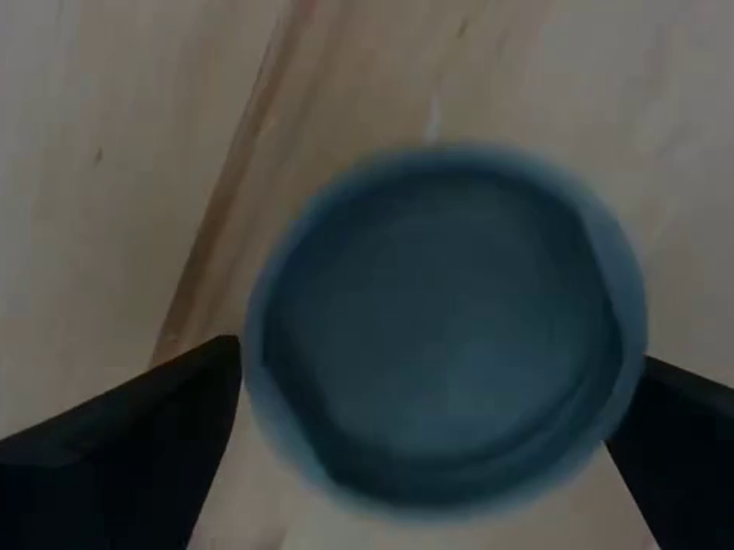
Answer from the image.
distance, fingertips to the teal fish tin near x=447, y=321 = 2.3 centimeters
